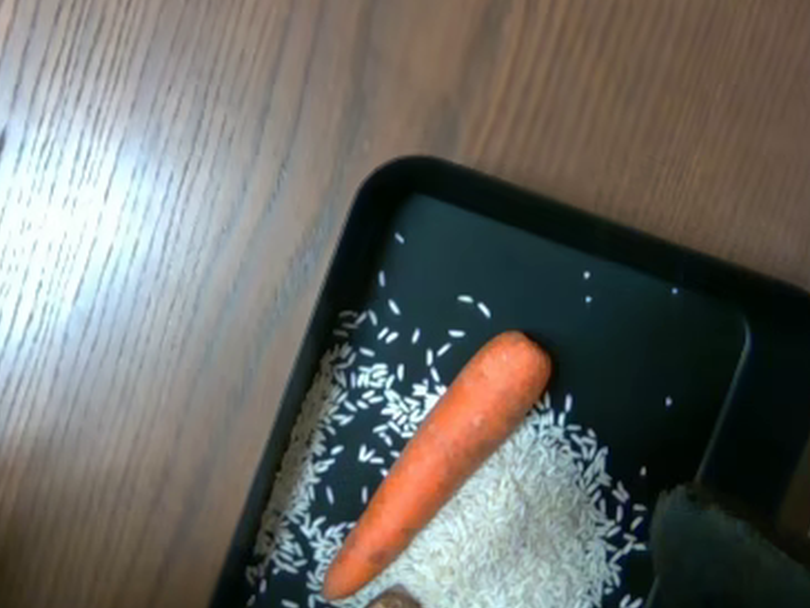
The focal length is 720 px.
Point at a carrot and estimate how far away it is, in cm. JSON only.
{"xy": [495, 391], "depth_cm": 27.8}
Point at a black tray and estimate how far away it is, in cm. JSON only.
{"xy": [662, 325], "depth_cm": 29.8}
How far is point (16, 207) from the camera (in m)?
0.312
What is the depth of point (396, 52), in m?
0.304
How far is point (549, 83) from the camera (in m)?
0.301
